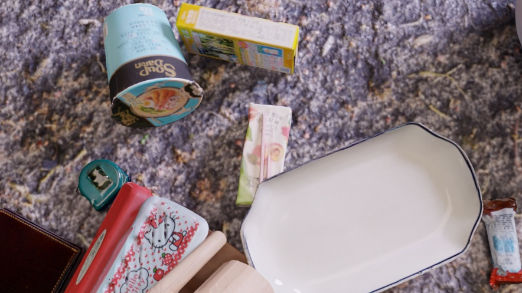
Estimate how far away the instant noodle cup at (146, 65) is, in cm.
64.5
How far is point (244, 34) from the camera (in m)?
0.633
